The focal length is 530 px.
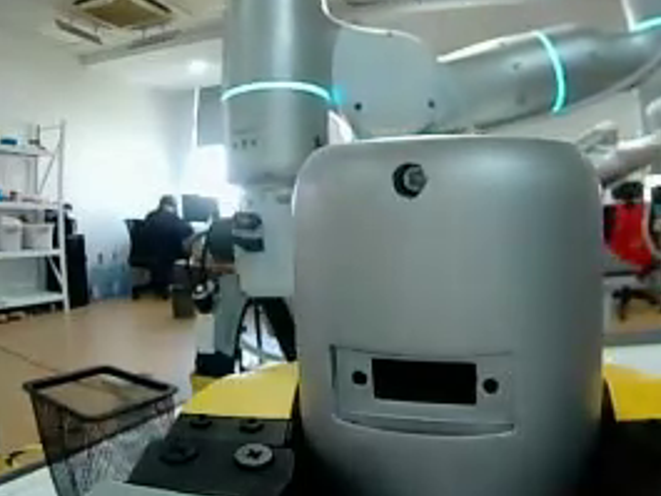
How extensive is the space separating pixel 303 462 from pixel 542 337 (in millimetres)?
50

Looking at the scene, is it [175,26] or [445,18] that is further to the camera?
[175,26]

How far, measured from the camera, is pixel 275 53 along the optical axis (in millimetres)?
421

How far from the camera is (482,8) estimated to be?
12.192 feet

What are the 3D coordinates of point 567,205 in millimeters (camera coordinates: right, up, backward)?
(36, 6, -74)

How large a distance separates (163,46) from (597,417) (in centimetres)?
515.7

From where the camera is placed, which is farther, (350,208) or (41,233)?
(41,233)

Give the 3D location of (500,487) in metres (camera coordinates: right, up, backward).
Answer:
(0.024, -0.039, -0.075)

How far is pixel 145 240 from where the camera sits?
541.6 centimetres

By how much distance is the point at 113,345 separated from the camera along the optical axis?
361.8 centimetres

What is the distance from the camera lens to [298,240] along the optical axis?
3.56 inches

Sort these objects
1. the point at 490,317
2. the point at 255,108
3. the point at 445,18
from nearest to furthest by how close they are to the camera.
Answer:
the point at 490,317 → the point at 255,108 → the point at 445,18

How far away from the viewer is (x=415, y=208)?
75 mm

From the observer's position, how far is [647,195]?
3.894m

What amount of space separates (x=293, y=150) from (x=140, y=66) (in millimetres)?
5349

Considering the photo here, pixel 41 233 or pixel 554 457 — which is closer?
pixel 554 457

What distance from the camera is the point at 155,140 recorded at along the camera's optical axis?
5756 mm

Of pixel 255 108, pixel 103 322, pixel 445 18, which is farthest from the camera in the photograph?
pixel 103 322

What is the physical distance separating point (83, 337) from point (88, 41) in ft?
9.001

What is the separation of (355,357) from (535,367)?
27mm

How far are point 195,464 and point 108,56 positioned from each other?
5.570 metres

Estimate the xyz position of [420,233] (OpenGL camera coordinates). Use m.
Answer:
(0.013, 0.002, -0.076)

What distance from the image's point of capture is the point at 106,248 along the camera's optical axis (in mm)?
5272
